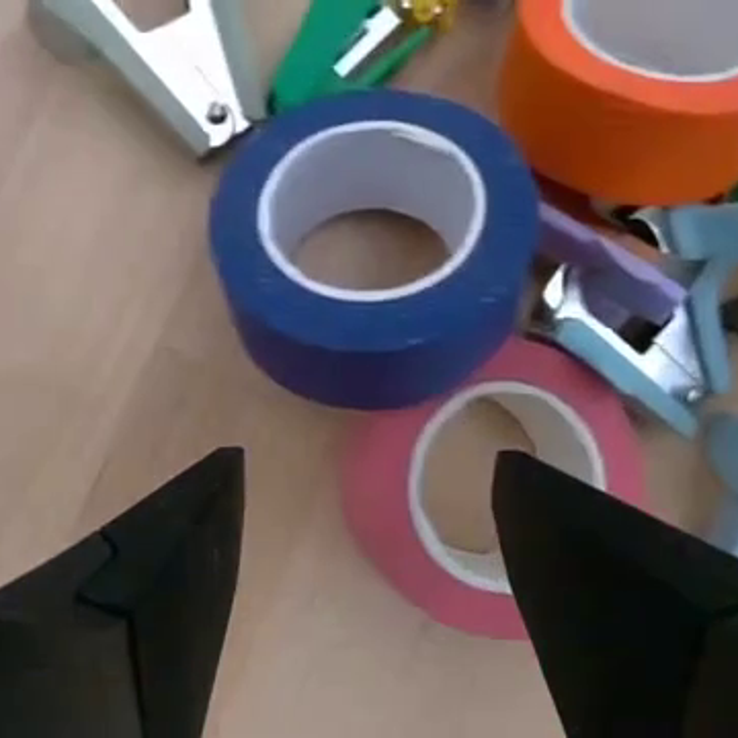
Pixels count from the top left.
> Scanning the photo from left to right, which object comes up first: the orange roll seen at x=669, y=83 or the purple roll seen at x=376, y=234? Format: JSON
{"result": "the purple roll"}
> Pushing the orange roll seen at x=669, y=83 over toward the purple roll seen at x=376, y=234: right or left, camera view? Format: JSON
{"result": "left"}
